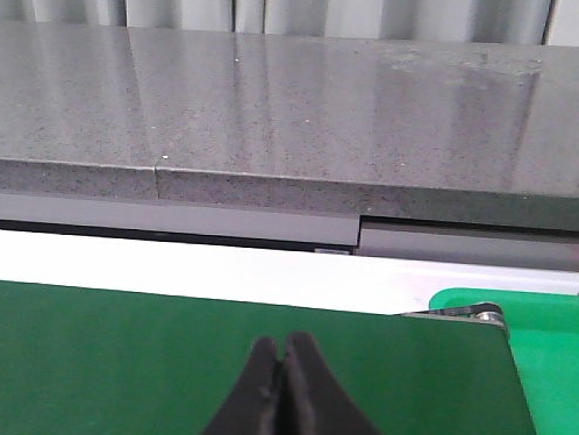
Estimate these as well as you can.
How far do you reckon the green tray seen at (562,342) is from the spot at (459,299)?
The 3D distance between the green tray seen at (562,342) and the spot at (459,299) comes to 9.7 centimeters.
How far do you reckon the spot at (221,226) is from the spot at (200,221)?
The 3D distance between the spot at (221,226) and the spot at (200,221) comes to 2.4 centimeters.
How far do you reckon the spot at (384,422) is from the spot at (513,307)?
The 3D distance between the spot at (384,422) and the spot at (513,307) comes to 22.8 centimeters.
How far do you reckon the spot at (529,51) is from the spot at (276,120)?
The 3D distance between the spot at (529,51) and the spot at (276,120) comes to 59.9 centimeters.
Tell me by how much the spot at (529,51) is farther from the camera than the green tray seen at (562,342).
Depth-wise, the spot at (529,51) exceeds the green tray seen at (562,342) by 55.3 centimeters.
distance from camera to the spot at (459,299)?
Measured from the camera, the spot at (459,299) is 53.4 centimeters away.
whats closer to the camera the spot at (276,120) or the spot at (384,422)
Comparing the spot at (276,120) and the spot at (384,422), the smaller distance from the camera belongs to the spot at (384,422).
